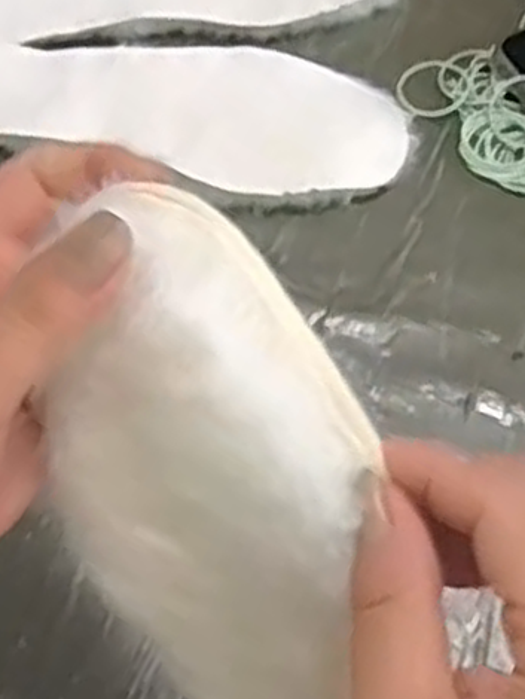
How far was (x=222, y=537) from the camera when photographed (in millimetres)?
277

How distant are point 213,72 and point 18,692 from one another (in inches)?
12.55

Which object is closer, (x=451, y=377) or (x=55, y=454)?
(x=55, y=454)

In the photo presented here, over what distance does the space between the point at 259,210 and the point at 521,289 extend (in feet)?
0.460

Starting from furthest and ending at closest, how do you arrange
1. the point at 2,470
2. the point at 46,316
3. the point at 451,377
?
the point at 451,377 → the point at 2,470 → the point at 46,316

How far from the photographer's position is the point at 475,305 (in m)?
0.541

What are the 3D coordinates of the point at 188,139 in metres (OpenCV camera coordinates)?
(-0.039, -0.111, 0.556)

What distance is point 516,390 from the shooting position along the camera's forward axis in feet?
1.720

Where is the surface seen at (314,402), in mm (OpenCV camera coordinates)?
(12, 12, 256)

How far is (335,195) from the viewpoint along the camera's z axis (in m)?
0.553

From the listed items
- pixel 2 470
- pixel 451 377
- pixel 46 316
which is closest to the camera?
pixel 46 316

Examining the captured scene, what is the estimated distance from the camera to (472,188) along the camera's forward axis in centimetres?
57.1

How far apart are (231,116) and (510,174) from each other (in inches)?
6.09

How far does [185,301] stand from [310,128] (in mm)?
334

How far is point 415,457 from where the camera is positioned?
267mm

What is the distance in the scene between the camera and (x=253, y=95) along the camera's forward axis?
22.44 inches

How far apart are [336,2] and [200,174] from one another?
0.495 ft

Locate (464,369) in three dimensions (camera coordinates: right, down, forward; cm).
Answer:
(9.8, 0.9, 52.7)

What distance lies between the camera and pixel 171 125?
1.831 ft

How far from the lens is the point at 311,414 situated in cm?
25.6

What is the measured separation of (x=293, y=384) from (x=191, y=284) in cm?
3.3

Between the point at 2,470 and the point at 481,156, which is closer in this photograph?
the point at 2,470

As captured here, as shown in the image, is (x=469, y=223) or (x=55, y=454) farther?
(x=469, y=223)
